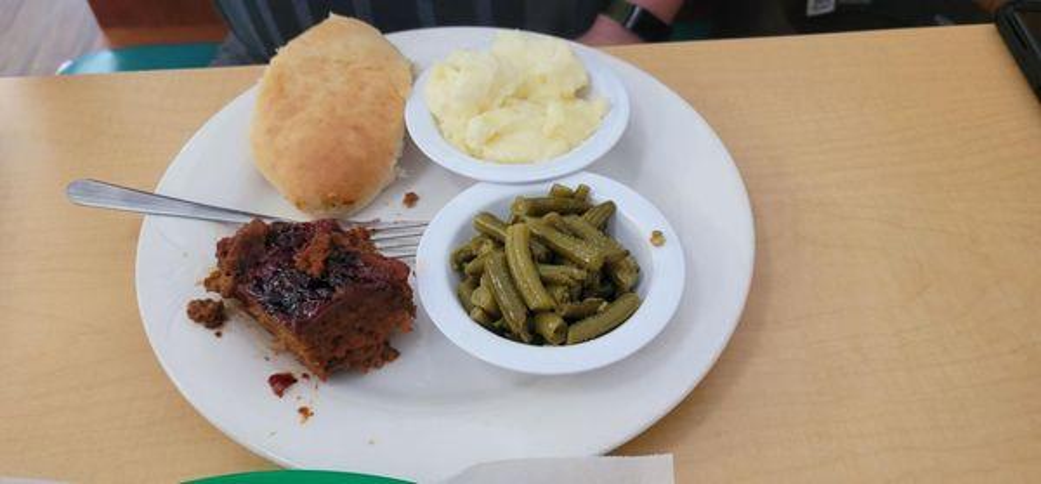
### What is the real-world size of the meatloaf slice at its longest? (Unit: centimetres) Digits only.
9.3

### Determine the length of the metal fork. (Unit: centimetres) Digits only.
17.6

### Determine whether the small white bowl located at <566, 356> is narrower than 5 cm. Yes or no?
no

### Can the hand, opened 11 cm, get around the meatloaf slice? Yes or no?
yes

